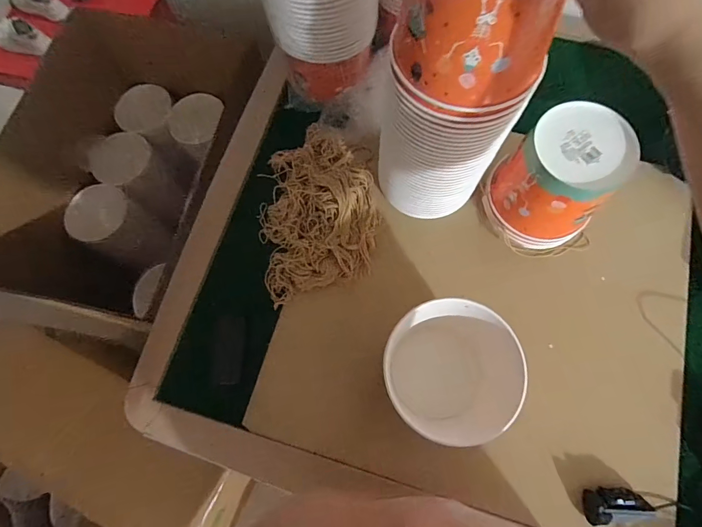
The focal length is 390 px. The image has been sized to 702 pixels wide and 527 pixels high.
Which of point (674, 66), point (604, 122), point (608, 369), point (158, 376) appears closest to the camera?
point (674, 66)

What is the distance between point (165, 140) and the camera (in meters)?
1.081

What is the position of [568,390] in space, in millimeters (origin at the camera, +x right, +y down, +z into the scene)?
(374, 218, 676)

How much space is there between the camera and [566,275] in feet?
2.270

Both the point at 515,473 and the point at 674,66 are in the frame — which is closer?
the point at 674,66

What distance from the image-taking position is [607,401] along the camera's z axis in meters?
0.633

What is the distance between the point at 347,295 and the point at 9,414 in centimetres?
78.5

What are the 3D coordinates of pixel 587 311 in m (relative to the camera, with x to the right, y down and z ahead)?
(0.400, 0.082, 0.667)

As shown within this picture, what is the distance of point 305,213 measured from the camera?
0.626m

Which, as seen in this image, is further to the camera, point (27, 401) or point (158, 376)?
point (27, 401)

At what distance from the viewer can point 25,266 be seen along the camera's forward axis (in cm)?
93.8

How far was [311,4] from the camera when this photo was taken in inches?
19.99

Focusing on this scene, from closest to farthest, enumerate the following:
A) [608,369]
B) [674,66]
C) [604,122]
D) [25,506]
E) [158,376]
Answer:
[674,66]
[604,122]
[158,376]
[608,369]
[25,506]

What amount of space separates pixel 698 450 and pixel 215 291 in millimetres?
739

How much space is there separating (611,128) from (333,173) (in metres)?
0.383

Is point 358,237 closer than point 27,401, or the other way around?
point 358,237

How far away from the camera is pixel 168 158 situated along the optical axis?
1.100m

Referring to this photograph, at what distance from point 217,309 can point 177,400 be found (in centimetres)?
14.2

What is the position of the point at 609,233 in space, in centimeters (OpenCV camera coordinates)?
(41.5, -4.9, 63.3)

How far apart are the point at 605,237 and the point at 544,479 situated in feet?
1.246

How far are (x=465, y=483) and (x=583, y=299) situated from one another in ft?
1.192

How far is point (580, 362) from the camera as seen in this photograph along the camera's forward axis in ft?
2.204

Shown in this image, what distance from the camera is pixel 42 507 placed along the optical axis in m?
0.804
